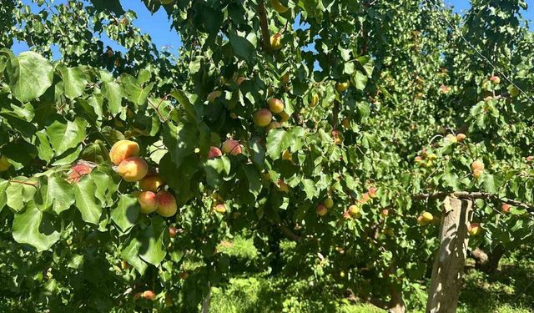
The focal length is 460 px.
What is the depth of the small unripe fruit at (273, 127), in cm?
150.8
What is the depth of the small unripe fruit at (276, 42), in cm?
164.1
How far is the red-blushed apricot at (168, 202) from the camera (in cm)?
112.5
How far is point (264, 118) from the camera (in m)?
1.496
